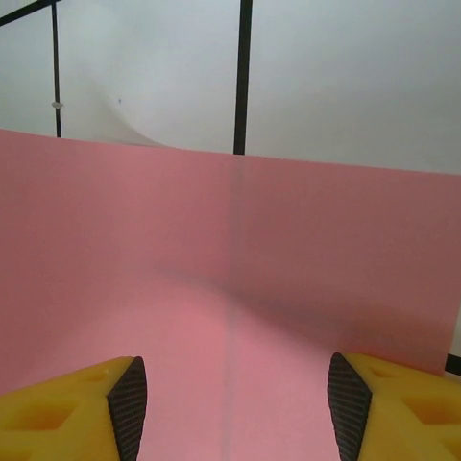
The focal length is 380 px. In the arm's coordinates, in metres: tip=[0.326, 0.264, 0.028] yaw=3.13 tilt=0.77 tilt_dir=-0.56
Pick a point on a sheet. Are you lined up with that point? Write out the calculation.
Sheet: pixel (114, 279)
Where the gripper would land if it went straight down: (275, 352)
Error right in the image ≈ -0.072 m
Error up in the image ≈ 0.013 m
Image right, in the arm's axes = (cos(yaw), sin(yaw)) = (cos(3.13), sin(3.13)) = (-1.000, 0.012)
Image up, in the arm's axes = (-sin(yaw), cos(yaw)) = (-0.012, -1.000)
Move = error right × image right + error up × image up = -0.072 × (-1.000, 0.012) + 0.013 × (-0.012, -1.000) = (0.072, -0.014) m
Goal = tip + move = (0.326, 0.264) + (0.072, -0.014) = (0.398, 0.250) m
Distance to move = √(0.072² + (-0.014)²) = 0.073 m
Lined up (within 0.02 m)? 0.073 ≥ 0.02, so no
